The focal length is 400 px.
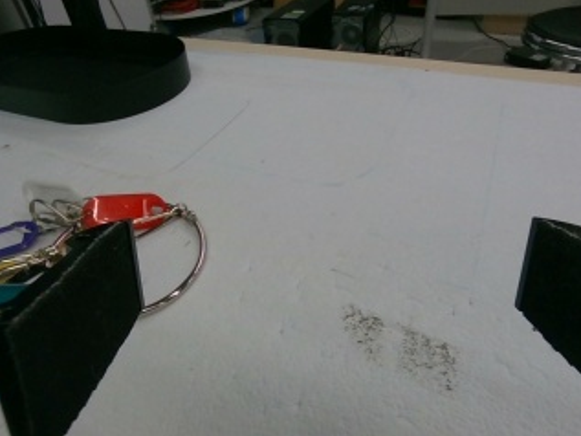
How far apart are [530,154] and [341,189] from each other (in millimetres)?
133

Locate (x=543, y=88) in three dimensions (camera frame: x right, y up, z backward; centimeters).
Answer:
(21.6, 11.0, -34.0)

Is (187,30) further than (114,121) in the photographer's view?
Yes

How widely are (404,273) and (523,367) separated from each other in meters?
0.063

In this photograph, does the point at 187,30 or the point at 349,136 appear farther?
the point at 187,30

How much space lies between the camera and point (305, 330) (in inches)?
7.11

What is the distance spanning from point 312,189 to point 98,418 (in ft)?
0.550

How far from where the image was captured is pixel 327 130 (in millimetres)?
314

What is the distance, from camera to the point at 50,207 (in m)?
0.246

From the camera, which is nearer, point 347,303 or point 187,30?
point 347,303

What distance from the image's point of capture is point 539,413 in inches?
5.82

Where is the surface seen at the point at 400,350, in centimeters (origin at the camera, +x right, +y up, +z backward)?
(4.7, -5.7, -17.1)

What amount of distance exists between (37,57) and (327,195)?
18.10 inches

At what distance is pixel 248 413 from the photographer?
155 mm

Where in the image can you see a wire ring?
(182, 264)

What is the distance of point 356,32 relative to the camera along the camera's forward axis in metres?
1.734

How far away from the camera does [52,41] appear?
1.656ft

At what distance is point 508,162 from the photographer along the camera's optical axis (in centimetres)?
26.6
